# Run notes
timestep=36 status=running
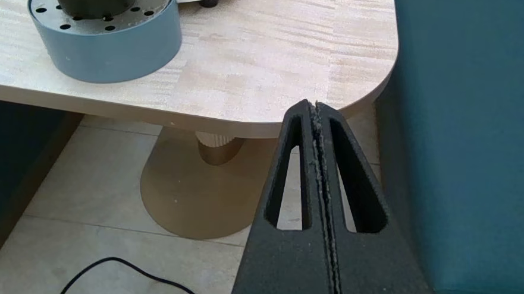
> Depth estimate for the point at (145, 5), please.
32.8cm
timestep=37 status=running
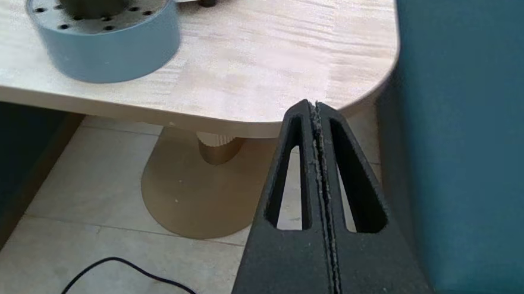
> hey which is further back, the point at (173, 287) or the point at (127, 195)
the point at (127, 195)
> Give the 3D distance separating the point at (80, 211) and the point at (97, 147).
22.1cm
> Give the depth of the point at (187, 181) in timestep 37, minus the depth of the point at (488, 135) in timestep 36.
41.5cm
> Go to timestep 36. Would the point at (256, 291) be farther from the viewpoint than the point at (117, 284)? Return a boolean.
false
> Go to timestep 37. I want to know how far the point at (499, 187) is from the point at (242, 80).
52.7cm
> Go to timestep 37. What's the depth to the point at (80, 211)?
106.0cm
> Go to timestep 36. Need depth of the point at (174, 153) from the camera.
117.6cm
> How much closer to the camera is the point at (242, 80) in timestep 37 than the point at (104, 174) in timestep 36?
81.0cm
